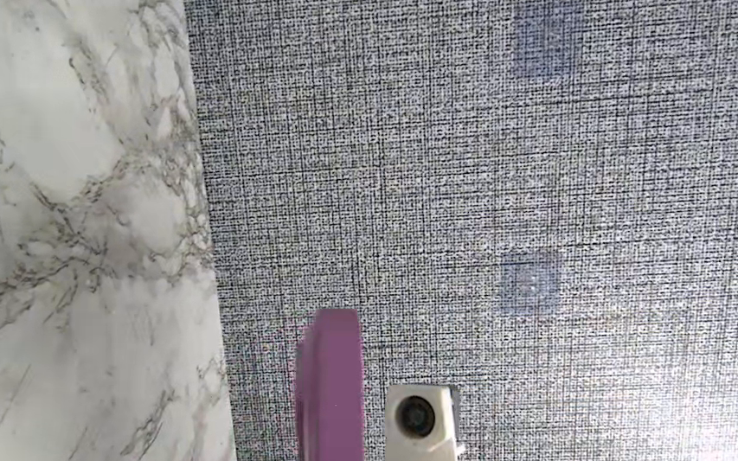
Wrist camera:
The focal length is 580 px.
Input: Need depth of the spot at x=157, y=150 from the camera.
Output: Roughly 44.3cm.
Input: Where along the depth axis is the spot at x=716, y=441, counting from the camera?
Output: Roughly 67.7cm.
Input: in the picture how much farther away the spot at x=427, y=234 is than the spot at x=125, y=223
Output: Roughly 27.0cm.
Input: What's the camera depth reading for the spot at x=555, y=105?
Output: Roughly 63.0cm.
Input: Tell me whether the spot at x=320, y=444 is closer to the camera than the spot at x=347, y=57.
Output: Yes.
